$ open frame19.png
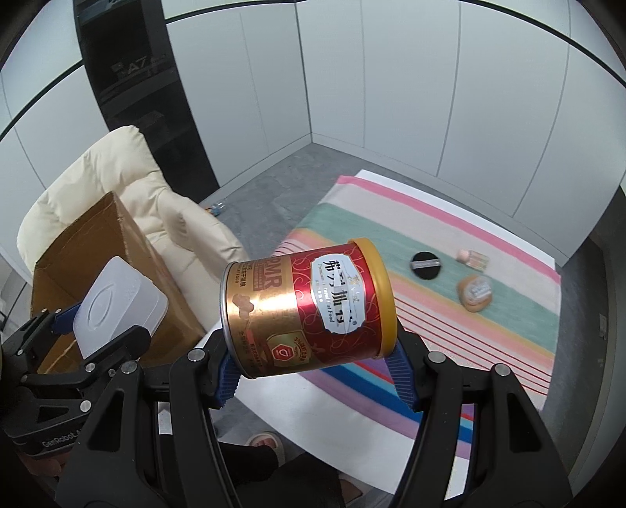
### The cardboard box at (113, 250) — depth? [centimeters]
40.7 centimetres.

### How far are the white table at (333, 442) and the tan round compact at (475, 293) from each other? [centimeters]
29.6 centimetres.

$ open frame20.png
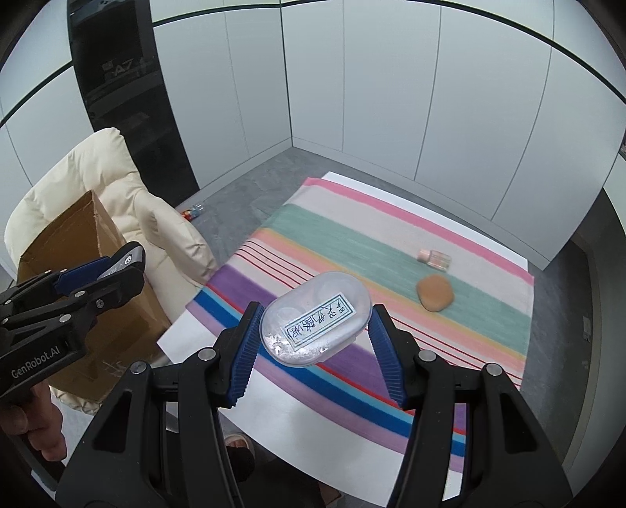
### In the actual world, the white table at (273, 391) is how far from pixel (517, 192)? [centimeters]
118.7 centimetres.

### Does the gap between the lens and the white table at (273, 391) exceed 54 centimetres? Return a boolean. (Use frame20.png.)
False

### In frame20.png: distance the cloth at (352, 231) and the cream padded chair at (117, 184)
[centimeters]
62.2 centimetres.

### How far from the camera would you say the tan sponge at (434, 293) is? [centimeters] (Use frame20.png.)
35.0 centimetres.

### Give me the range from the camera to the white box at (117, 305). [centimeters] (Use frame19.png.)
11.1 centimetres.

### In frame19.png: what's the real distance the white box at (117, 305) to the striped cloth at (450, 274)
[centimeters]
44.4 centimetres.

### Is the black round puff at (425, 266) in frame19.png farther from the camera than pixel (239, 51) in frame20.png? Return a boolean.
False

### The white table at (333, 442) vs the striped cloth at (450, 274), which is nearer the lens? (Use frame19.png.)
The white table.

